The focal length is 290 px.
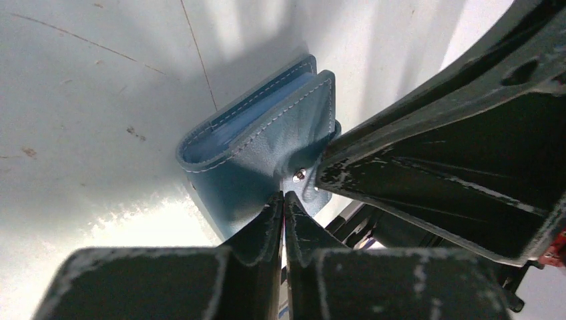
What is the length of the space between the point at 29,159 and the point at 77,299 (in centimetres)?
6.4

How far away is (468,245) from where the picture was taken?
10.7 centimetres

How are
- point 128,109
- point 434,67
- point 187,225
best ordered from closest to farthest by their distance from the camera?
point 128,109
point 187,225
point 434,67

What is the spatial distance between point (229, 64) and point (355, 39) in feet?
0.268

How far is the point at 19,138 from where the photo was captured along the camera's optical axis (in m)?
0.070

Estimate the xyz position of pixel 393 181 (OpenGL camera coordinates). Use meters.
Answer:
(0.044, -0.008, -0.116)

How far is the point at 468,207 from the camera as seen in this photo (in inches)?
4.26

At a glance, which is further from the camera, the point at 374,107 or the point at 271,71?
the point at 374,107

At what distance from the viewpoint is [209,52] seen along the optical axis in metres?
0.096

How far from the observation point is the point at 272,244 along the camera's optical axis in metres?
0.081

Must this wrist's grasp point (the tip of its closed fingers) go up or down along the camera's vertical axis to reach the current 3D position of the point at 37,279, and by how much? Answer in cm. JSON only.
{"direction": "down", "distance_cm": 1.9}

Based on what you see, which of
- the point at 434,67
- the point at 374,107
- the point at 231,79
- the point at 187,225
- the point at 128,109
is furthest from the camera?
the point at 434,67

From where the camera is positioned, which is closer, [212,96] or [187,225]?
[212,96]

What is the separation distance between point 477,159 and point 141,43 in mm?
115

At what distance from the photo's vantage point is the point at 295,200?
0.421 ft

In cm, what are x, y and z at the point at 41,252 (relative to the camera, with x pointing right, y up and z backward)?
(-7.6, -2.9, -8.9)

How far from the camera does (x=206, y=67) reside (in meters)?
0.098

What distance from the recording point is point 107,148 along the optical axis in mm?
87

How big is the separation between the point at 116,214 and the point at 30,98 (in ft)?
0.156

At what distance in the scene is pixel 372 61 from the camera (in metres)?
0.178

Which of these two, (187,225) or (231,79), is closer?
(231,79)

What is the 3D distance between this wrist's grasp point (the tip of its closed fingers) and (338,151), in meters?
0.041

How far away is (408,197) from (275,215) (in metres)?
0.055

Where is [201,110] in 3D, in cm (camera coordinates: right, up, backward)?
(-3.1, 1.8, -10.6)

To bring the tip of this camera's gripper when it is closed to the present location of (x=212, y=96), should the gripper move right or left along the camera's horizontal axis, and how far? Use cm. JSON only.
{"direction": "left", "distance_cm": 2.5}

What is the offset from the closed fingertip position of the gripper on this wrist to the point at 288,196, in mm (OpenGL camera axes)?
(3, 2, 14)

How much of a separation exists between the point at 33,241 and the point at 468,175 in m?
0.144
